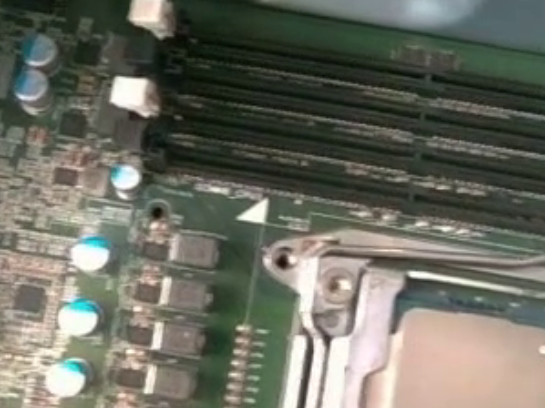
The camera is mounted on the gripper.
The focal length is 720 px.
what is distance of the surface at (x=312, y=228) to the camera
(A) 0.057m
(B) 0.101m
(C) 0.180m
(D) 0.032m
C
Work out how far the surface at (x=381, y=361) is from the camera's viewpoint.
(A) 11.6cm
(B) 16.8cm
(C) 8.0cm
B
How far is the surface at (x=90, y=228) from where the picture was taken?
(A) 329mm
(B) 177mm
B
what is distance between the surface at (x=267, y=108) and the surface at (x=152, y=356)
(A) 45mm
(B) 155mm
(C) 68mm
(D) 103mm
C
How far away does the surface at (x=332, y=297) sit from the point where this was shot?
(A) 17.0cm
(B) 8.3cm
A
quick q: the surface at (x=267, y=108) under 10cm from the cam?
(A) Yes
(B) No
B
